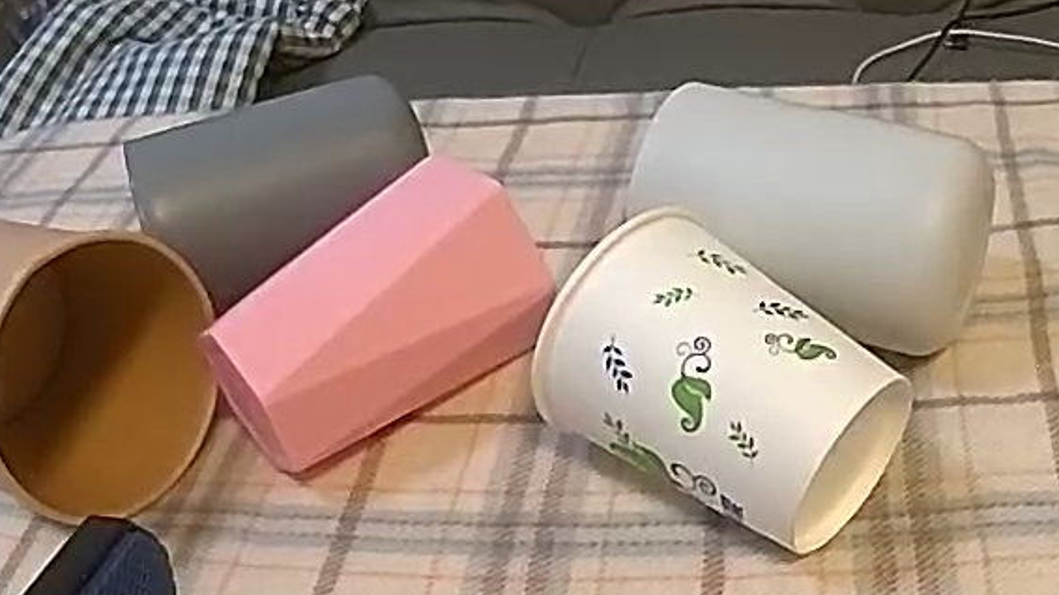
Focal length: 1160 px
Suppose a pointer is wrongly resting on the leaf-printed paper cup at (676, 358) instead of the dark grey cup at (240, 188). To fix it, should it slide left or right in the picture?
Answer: left
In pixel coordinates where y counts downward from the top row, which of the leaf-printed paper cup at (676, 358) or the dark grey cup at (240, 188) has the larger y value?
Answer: the leaf-printed paper cup
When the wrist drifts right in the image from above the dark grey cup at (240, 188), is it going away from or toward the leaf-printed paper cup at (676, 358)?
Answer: toward
